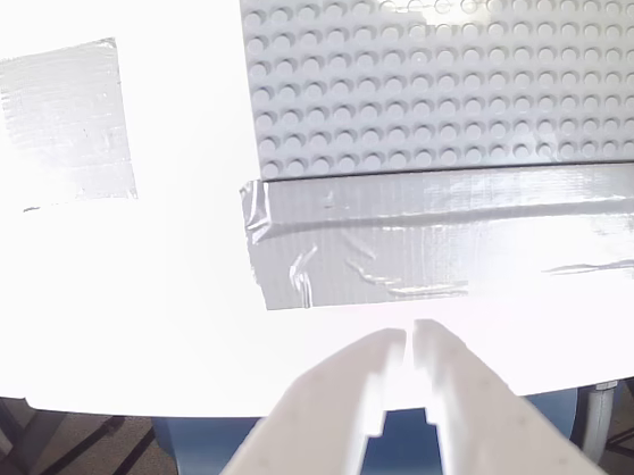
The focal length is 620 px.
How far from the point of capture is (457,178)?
210 mm

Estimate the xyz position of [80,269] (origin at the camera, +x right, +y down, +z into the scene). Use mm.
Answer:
(-98, 14, 236)

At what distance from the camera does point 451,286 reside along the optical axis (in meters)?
0.232

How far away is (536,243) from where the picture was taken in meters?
0.221

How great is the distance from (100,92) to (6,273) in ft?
0.325

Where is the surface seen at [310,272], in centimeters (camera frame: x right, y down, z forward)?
(-0.2, 1.3, 23.2)

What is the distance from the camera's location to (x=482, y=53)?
0.621 ft

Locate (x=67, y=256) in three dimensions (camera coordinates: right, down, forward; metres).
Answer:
(-0.103, 0.009, 0.234)

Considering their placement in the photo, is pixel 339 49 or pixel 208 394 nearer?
pixel 339 49

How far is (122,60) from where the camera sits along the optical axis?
19.7cm

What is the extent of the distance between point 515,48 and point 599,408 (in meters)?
0.263

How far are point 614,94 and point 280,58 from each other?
0.118 metres

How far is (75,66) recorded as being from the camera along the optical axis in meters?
0.198

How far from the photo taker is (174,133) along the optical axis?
209mm

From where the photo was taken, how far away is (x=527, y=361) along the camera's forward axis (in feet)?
0.809

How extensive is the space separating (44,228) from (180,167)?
68 millimetres

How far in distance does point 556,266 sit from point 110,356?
19.2cm

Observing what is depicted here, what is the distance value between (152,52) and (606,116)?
16.1cm

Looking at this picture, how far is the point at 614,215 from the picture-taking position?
21.3 centimetres
